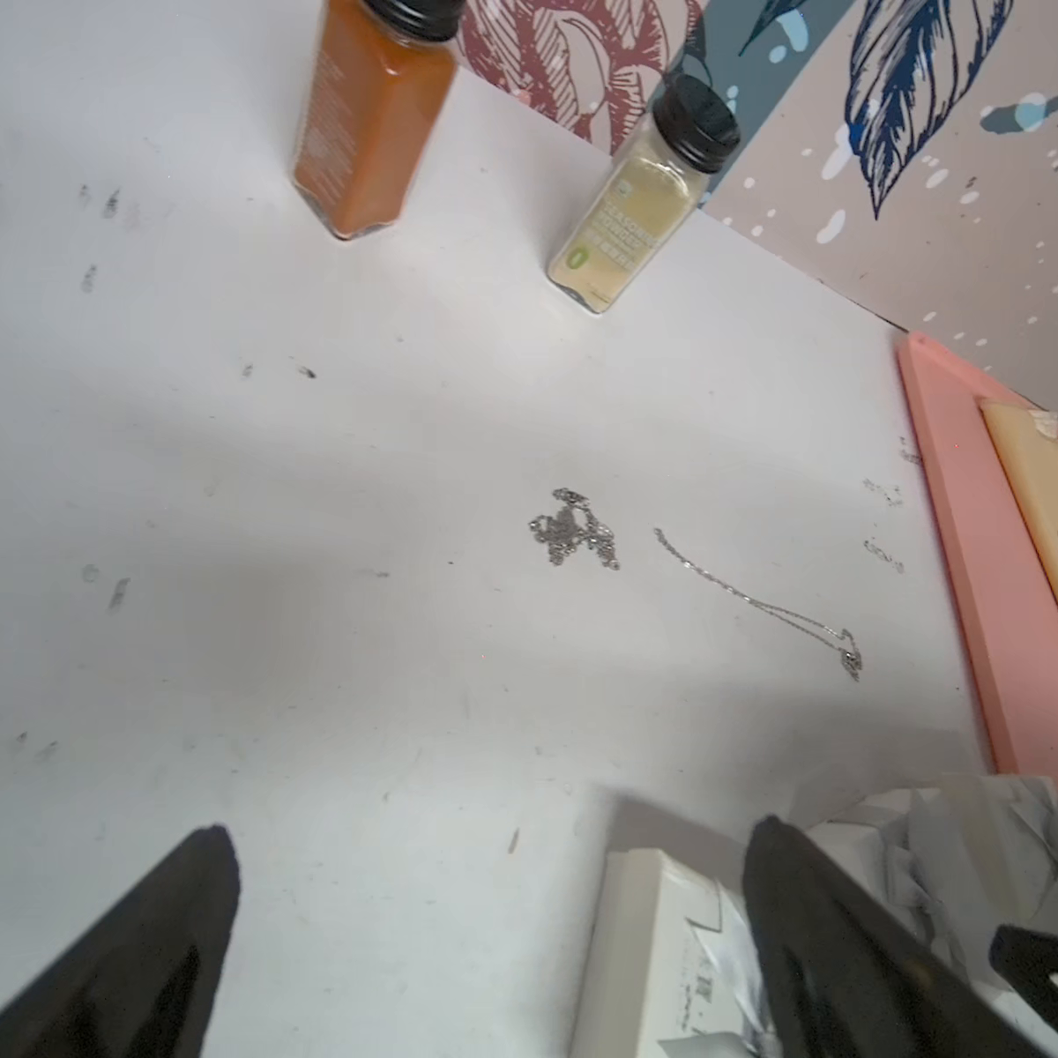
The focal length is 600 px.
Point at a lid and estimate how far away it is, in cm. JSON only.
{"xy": [696, 122], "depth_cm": 26.7}
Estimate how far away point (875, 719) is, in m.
0.333
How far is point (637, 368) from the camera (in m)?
0.355
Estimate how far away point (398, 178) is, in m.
0.274
